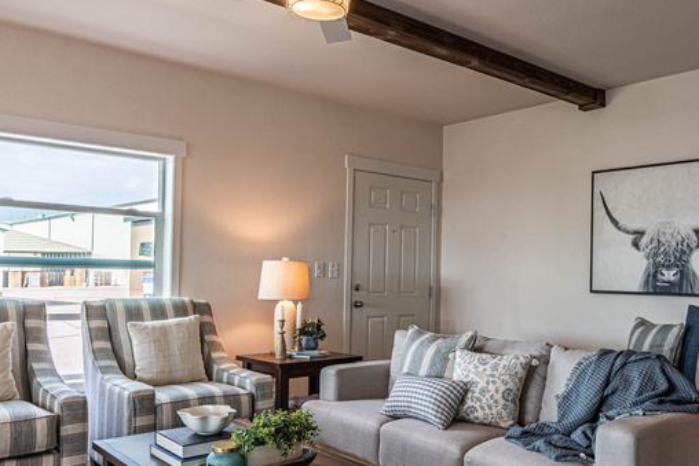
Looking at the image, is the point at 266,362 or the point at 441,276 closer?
the point at 266,362

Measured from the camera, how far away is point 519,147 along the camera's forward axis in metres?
5.55

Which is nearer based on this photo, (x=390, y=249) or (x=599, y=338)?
(x=599, y=338)

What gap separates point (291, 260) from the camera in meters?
5.15

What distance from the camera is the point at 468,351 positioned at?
3554 millimetres

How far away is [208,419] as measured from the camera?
2666 mm

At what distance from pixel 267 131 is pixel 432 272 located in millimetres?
2020

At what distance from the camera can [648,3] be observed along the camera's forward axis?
334cm

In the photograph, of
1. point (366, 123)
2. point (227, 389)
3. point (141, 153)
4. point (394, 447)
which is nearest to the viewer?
point (394, 447)

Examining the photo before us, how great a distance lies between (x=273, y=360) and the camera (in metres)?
4.52

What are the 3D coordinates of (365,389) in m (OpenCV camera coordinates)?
(0.11, 0.92, 3.94)

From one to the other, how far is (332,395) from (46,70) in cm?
257

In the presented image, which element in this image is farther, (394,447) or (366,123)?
(366,123)

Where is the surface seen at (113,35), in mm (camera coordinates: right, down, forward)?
(-1383, -1172, 4255)

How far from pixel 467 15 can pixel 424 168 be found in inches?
99.6

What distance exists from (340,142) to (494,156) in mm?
1332

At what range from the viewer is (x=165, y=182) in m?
4.77

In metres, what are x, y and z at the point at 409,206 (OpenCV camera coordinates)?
(0.56, -0.23, 6.04)

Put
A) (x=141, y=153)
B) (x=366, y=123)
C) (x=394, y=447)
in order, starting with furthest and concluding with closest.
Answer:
(x=366, y=123) > (x=141, y=153) > (x=394, y=447)

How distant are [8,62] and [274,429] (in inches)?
116

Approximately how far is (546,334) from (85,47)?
3784 millimetres

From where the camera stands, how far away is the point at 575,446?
2732 millimetres

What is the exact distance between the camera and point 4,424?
3.10 metres
